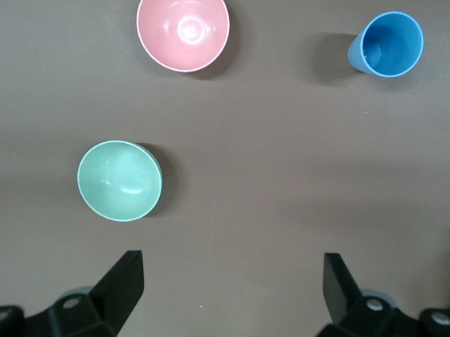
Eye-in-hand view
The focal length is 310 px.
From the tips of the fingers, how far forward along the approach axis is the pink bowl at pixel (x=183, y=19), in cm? 34
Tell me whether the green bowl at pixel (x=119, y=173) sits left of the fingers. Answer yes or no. yes
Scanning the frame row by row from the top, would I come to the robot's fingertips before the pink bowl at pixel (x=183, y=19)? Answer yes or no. no
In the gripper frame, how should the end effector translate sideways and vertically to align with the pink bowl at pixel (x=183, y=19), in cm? left: 10, then up: 22
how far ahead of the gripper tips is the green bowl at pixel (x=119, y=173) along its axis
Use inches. 15
